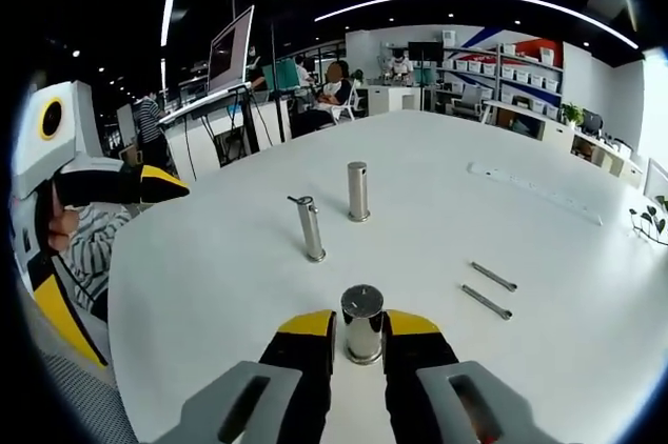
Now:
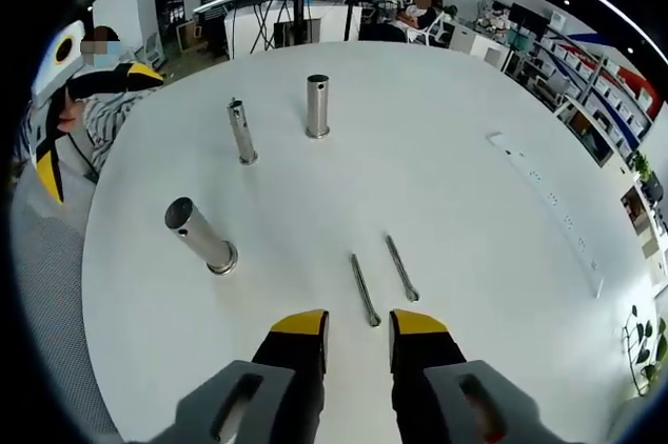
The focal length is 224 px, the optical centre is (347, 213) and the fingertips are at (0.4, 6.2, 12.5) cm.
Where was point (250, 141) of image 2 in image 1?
[318, 237]
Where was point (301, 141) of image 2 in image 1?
[351, 226]
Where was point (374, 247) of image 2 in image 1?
[468, 273]
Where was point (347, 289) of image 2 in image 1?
[472, 308]
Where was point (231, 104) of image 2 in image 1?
[299, 200]
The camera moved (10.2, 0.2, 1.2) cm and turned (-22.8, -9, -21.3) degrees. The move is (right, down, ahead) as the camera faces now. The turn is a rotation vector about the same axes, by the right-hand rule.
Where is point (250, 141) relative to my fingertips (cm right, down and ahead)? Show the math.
Match in image 1: (318, 237)
Lens distortion: too large to triangulate
Estimated depth ≈ 17.9 cm
Right of the camera ≈ -8.7 cm
Down from the camera ≈ -6.4 cm
From the fingertips = (right, down, depth) - fingertips = (-8.7, -6.4, 17.9) - (0.4, 6.2, 12.5) = (-9.1, -12.6, 5.4) cm
Would closing now pinch that exact spot? no
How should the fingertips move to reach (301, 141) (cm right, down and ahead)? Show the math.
Match in image 1: (351, 226)
Lens distortion: small
With the camera's turn undone = (351, 226) rotated by (22.8, 9, 21.3) degrees = (399, 143)
Disparity in x = 399 - 301 = 98 px
Pixels from centre = 399 - 347 = 52 px
Depth = (focal length × move right - pixels from centre × move ahead) / disparity = (224 × 10.2 - 52 × 1.2) / 98 = (2284.8 - 62.4) / 98 = 2222.4 / 98 = 22.7 cm
Right of the camera ≈ -4.8 cm
Down from the camera ≈ -7.7 cm
From the fingertips = (right, down, depth) - fingertips = (-4.8, -7.7, 22.7) - (0.4, 6.2, 12.5) = (-5.2, -13.9, 10.2) cm
Would closing now pinch that exact spot? no
